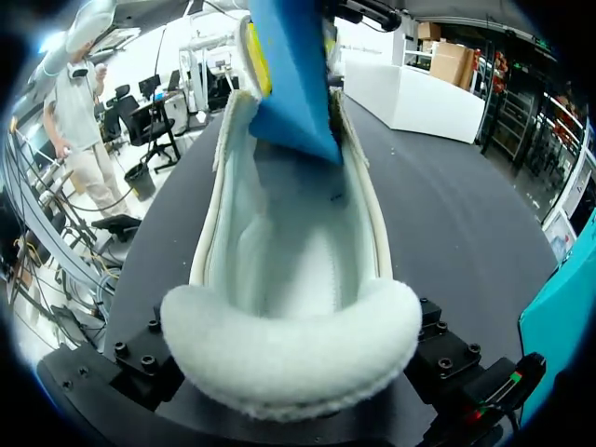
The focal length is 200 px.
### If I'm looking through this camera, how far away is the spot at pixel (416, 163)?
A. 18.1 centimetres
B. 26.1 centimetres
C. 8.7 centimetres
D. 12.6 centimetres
B

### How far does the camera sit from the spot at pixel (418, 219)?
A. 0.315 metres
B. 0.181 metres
B

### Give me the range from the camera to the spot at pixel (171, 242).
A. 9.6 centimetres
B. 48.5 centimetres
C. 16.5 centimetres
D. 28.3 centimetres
C

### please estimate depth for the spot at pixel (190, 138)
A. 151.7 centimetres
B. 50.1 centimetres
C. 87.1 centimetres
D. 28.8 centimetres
A

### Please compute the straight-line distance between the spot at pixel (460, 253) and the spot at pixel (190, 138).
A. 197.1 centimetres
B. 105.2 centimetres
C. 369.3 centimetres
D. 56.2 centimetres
A

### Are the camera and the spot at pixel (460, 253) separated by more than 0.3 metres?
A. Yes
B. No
B

